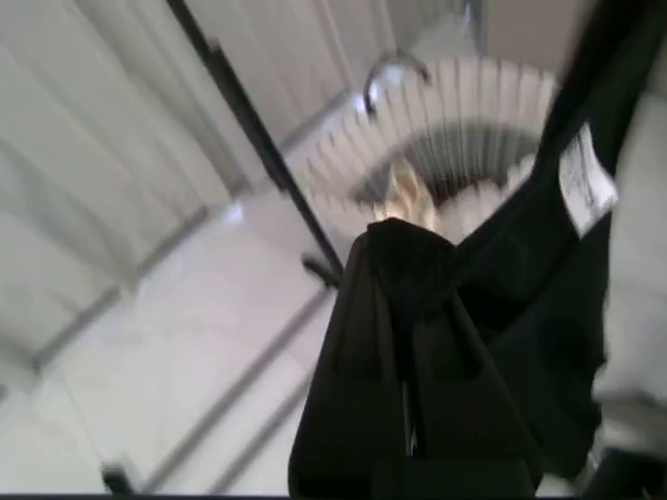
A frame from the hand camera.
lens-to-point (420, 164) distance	107.4 cm
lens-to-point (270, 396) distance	111.4 cm
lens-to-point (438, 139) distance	102.7 cm
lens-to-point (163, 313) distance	137.1 cm
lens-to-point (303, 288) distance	127.2 cm
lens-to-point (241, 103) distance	69.5 cm
